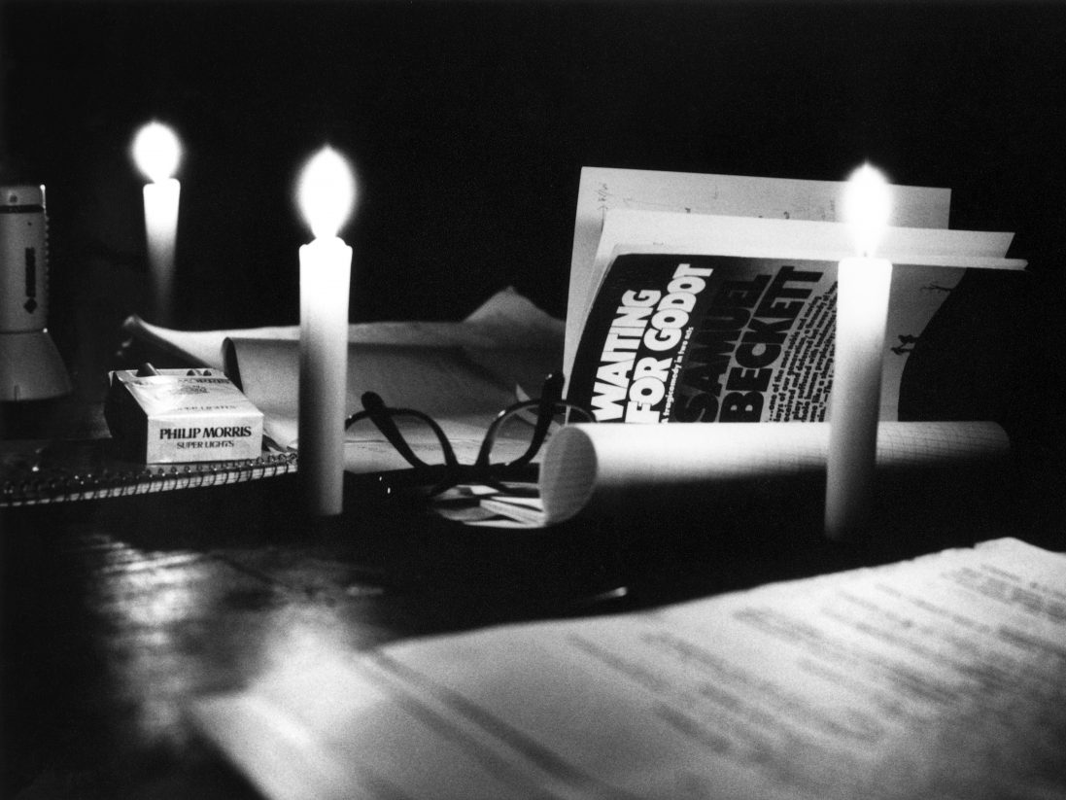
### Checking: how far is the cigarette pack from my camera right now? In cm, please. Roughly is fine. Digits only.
81

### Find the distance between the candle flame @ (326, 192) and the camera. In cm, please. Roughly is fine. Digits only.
79

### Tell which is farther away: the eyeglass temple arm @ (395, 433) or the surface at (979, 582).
eyeglass temple arm @ (395, 433)

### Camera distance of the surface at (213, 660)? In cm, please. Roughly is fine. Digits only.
62

